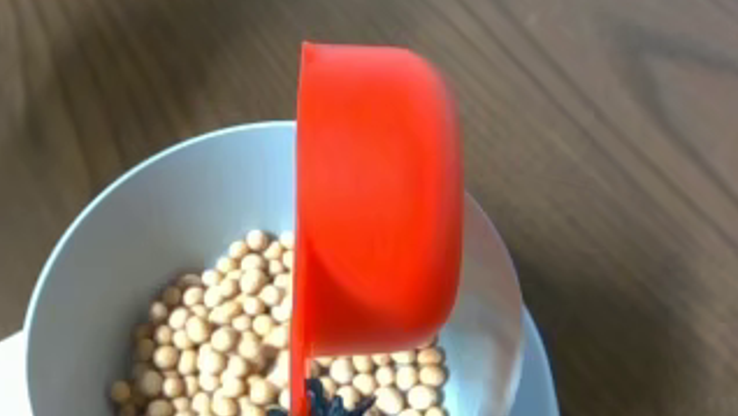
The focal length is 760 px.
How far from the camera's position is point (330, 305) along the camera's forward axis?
0.104 m

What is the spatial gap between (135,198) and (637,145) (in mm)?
206

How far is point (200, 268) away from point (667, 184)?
0.184 meters

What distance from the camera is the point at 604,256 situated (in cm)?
28.5

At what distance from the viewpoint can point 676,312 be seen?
0.271m

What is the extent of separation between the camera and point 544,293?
277 millimetres

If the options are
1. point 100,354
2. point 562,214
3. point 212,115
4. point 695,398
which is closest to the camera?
point 100,354

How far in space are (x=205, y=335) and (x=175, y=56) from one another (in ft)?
0.621

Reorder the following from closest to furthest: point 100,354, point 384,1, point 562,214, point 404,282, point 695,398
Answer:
point 404,282, point 100,354, point 695,398, point 562,214, point 384,1

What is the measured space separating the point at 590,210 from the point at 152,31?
0.738 ft

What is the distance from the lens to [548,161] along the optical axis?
31.2cm

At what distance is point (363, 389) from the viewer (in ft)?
0.680

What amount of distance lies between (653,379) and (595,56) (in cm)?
15.3

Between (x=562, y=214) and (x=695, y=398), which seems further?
(x=562, y=214)

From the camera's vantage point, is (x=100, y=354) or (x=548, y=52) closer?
(x=100, y=354)

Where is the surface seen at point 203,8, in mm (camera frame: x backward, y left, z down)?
(-380, 86, -102)

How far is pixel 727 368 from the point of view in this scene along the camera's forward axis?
0.259 m

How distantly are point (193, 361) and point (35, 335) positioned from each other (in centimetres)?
4.6

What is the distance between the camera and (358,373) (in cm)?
21.1

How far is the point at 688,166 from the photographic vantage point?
1.012ft

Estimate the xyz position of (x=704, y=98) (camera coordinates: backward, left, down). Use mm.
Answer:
(-330, -139, -45)

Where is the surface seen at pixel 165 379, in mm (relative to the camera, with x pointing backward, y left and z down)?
(-205, 57, 48)

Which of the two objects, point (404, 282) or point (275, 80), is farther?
point (275, 80)
